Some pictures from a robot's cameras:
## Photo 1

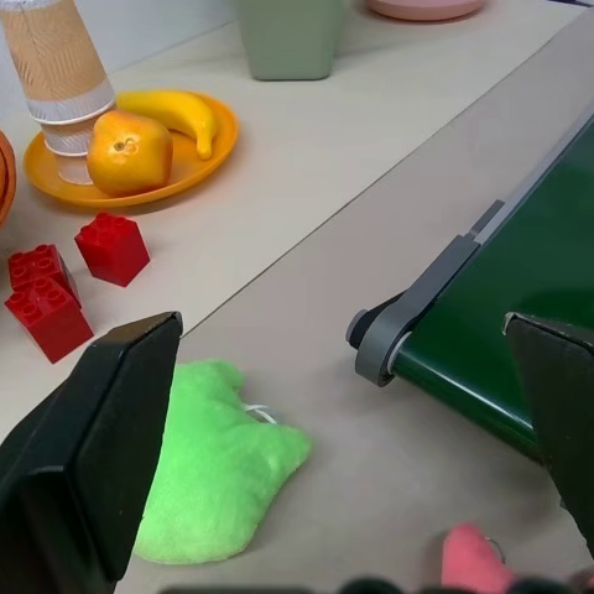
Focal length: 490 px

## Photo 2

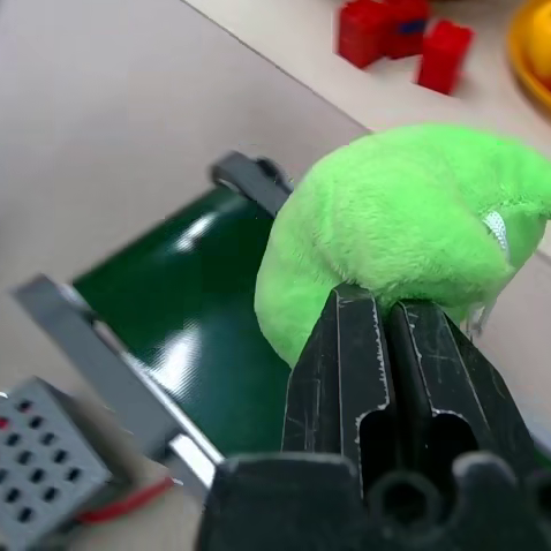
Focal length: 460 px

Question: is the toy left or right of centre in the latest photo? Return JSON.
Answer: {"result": "right"}

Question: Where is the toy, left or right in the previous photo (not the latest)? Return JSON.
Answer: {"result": "left"}

